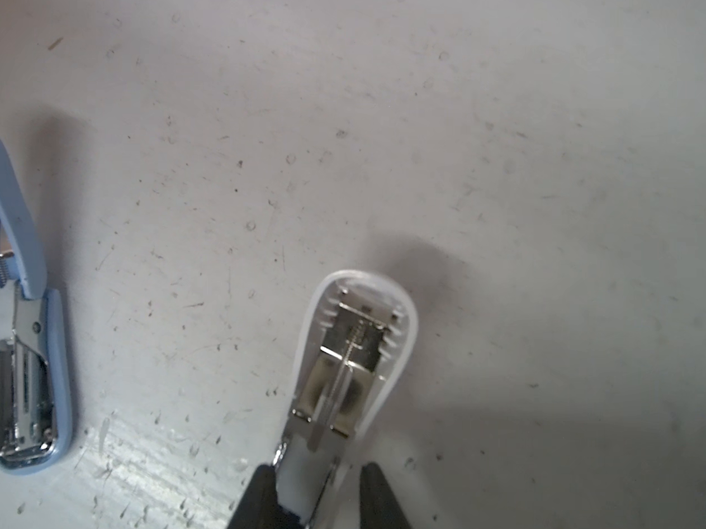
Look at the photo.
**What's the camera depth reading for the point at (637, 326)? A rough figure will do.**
around 5 in

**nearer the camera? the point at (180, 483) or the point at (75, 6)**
the point at (180, 483)

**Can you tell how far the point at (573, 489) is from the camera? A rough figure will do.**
around 5 in

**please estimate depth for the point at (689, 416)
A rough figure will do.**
around 5 in

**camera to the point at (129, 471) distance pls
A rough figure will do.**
around 5 in

